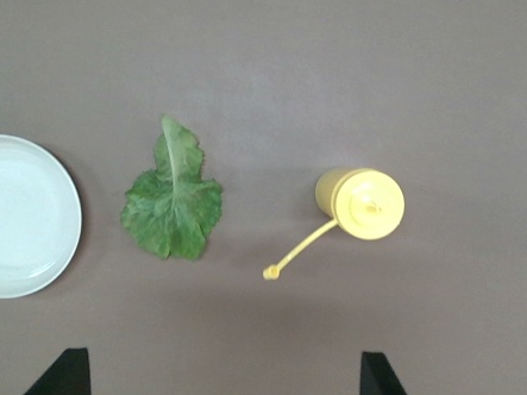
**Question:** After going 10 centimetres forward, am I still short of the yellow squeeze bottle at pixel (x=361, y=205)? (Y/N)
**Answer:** Y

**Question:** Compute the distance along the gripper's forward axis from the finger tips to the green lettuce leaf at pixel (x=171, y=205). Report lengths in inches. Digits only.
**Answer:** 15.6

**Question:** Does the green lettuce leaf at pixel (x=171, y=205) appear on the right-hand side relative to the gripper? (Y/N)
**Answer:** N

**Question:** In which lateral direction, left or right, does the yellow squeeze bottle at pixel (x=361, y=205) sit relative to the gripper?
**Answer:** right

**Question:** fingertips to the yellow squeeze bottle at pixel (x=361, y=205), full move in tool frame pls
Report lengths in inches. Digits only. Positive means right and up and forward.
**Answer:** 4.0, 0.9, 9.6

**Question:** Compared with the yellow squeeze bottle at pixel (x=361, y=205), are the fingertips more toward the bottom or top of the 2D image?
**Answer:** bottom

